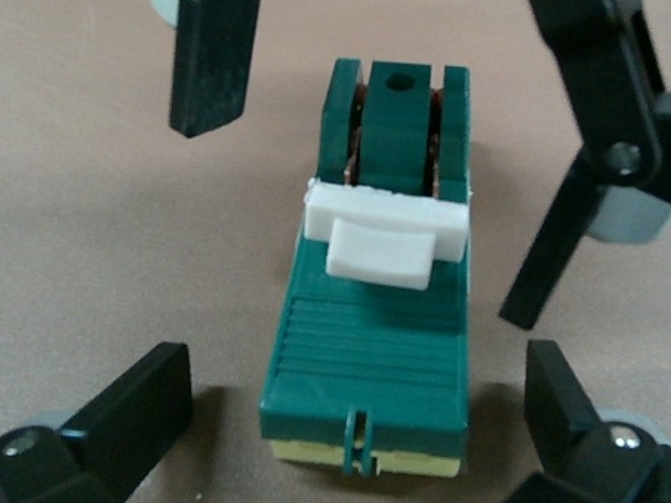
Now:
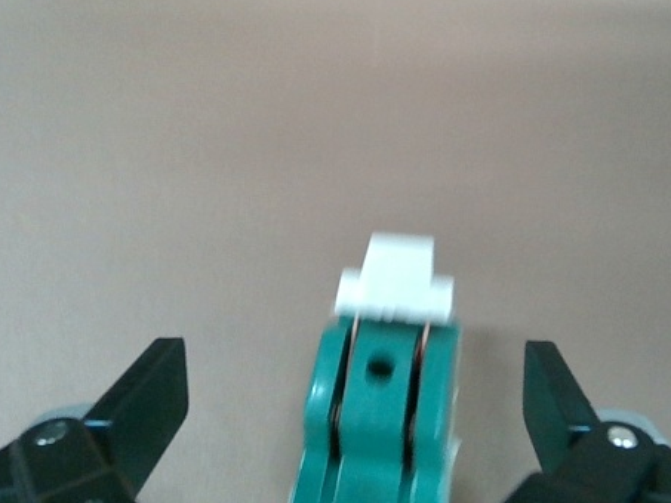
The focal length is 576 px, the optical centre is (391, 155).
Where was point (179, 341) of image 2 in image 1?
on the gripper
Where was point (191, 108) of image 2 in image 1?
out of view
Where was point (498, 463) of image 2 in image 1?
[509, 223]
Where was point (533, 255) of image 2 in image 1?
[523, 76]
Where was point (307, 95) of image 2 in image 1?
out of view
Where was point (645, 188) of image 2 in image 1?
hidden
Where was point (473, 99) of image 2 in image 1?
out of view
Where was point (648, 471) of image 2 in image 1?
on the gripper
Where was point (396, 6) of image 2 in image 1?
out of view
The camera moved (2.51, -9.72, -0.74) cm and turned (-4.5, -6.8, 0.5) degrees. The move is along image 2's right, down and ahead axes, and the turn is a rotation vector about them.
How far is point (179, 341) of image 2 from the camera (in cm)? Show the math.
Match in image 1: it moves with the camera, so can't triangulate
Estimated depth ≈ 14.9 cm
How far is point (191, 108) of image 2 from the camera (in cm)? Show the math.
Match in image 1: out of view, so can't triangulate
Estimated depth ≈ 32.2 cm
